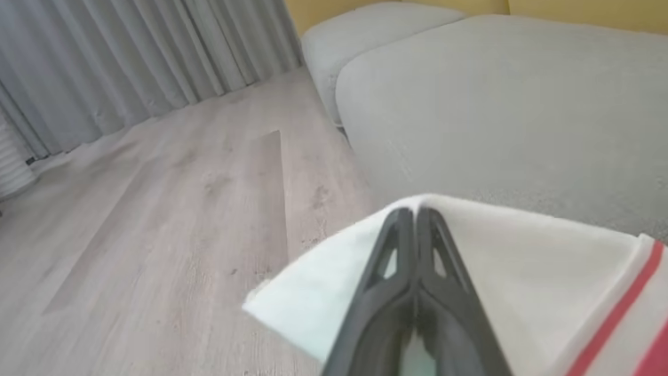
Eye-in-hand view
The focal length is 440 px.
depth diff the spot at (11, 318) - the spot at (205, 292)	0.25m.
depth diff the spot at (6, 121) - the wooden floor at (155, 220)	1.55m.
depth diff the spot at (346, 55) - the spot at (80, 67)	-1.77m.
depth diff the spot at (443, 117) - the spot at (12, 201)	-1.94m.
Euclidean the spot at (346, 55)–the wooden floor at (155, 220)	0.90m.
